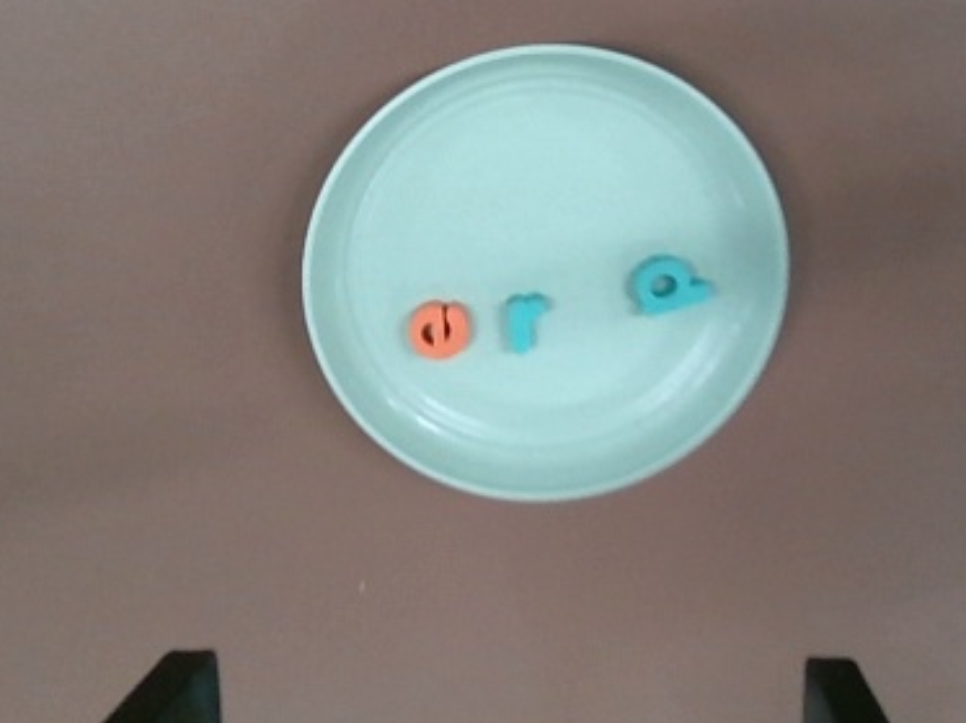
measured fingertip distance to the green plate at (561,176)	10.9 inches.
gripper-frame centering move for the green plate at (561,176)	0.1 inches to the right, 3.5 inches up.
